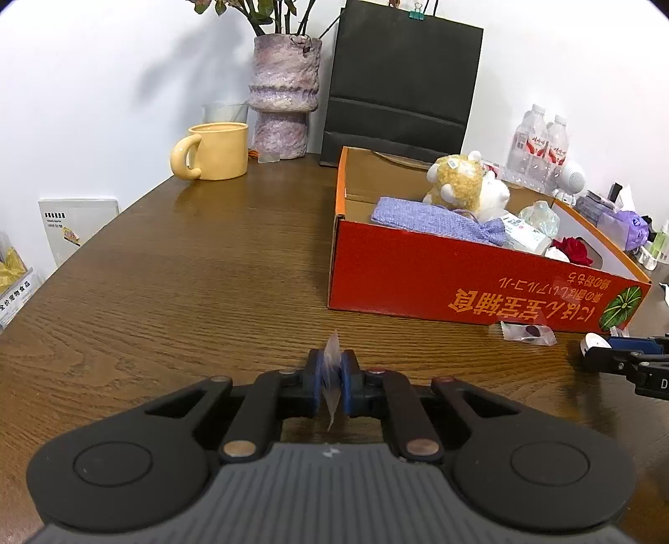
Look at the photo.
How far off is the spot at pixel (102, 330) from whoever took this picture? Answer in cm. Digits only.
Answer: 17.5
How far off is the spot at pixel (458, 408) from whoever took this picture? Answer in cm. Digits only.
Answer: 7.4
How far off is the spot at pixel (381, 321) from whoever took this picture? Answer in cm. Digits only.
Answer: 22.1
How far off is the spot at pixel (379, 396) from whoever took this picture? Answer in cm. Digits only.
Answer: 9.2
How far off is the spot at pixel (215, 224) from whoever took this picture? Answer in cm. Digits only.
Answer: 31.7
